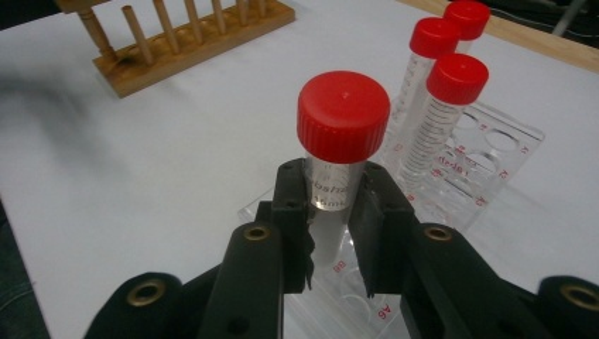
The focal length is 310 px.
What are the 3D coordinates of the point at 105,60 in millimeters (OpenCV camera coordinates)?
(-210, -119, 331)

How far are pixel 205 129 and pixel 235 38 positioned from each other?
143 mm

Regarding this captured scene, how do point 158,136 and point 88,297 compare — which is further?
point 158,136

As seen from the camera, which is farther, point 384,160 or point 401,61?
point 401,61

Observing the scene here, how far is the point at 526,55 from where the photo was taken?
0.343 m

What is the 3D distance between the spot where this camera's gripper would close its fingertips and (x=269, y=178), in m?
0.138

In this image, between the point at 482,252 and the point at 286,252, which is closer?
the point at 286,252

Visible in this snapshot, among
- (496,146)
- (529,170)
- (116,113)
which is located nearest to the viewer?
(496,146)

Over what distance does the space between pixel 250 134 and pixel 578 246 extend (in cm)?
25.6

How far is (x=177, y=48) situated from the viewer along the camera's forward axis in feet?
1.098

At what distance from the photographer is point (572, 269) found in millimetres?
195

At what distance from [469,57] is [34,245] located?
28.7cm

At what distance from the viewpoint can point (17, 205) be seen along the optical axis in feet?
0.771

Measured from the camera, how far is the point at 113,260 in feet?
0.676

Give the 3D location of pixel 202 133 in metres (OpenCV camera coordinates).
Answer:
(-0.088, -0.033, 0.281)

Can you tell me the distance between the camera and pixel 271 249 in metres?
0.066

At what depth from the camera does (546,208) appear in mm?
223

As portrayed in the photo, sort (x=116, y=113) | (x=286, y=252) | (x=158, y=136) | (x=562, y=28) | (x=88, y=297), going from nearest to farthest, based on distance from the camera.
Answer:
(x=286, y=252), (x=88, y=297), (x=158, y=136), (x=116, y=113), (x=562, y=28)

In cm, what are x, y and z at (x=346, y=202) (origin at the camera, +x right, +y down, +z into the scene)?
(1.2, 0.9, 8.0)

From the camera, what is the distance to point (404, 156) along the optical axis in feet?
0.536

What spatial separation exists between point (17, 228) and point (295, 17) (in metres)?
0.373

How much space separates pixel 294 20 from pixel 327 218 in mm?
387

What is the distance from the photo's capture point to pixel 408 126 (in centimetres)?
17.6

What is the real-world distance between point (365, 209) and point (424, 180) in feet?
0.293

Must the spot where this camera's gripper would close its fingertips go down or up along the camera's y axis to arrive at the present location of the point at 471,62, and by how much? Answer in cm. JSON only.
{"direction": "up", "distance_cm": 4.8}

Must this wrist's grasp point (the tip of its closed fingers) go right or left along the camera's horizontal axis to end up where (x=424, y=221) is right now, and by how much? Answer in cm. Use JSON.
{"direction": "right", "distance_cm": 4.9}

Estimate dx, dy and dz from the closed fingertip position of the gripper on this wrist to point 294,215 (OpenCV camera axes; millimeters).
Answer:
(-10, 4, -39)
